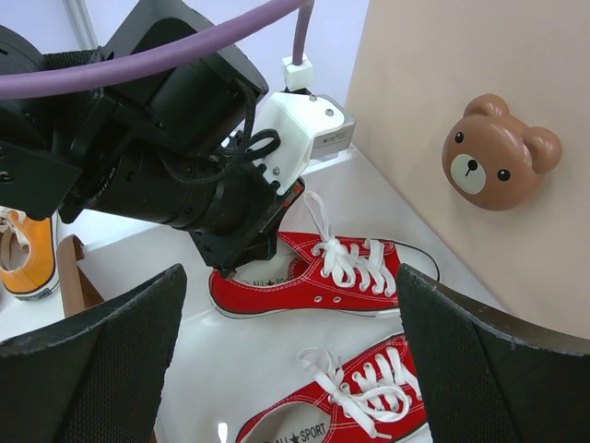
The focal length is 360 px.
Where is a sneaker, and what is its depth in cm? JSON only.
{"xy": [28, 240], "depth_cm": 50.5}
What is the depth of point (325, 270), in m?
0.330
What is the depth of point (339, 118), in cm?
25.0
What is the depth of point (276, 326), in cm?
43.3
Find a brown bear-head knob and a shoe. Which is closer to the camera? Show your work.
Brown bear-head knob: at (499, 159), depth ≈ 17.6 cm
Shoe: at (324, 271), depth ≈ 33.0 cm
Compare the depths: 17.6 < 33.0
Closer to the camera: brown bear-head knob
